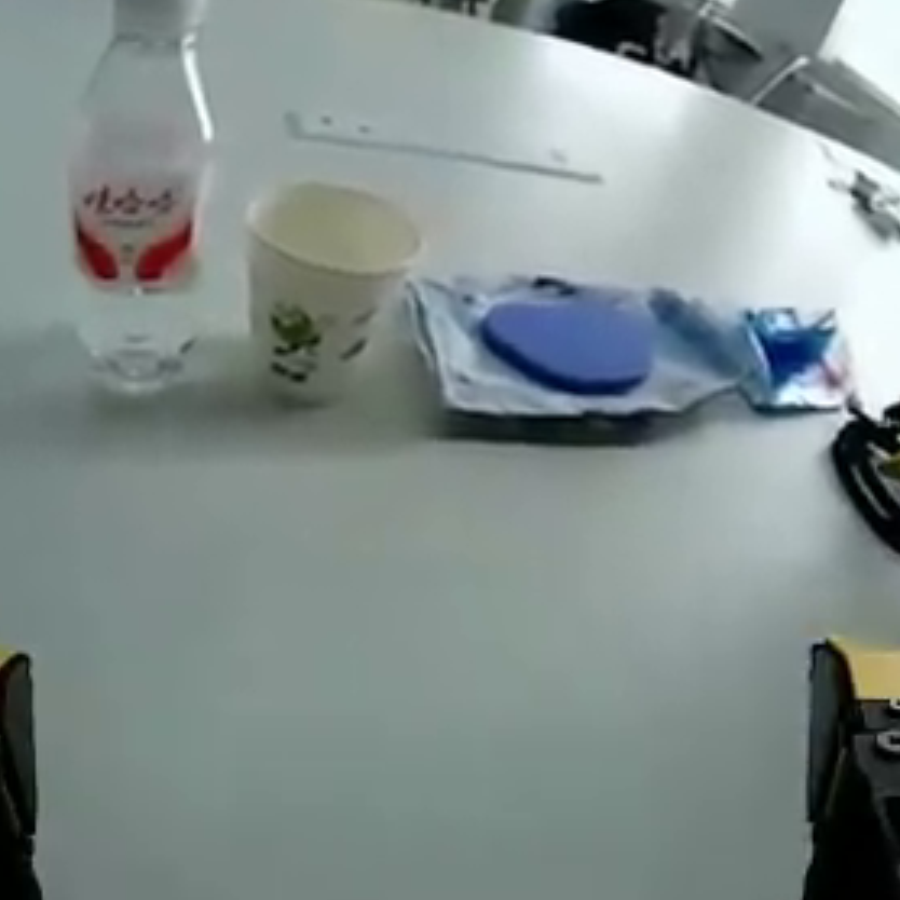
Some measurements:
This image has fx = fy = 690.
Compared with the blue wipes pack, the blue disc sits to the left in the photo.
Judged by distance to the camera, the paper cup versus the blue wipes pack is closer.
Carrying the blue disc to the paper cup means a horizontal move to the left in the frame.
